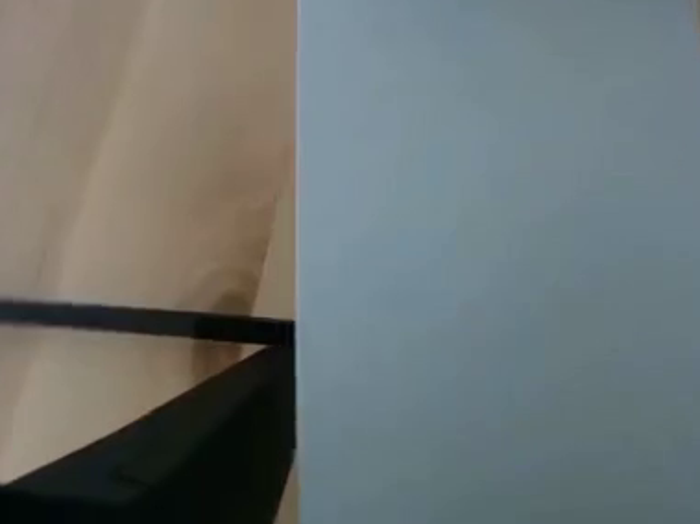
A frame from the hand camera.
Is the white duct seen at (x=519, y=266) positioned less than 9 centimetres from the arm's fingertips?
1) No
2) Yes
2) Yes

